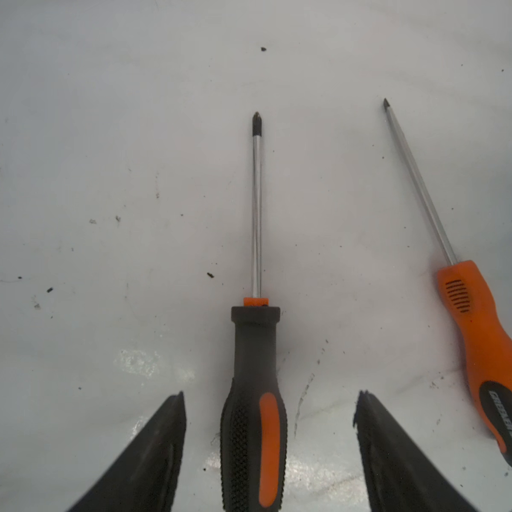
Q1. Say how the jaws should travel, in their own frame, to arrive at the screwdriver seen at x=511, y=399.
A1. Right by 12 centimeters, down by 3 centimeters, forward by 3 centimeters

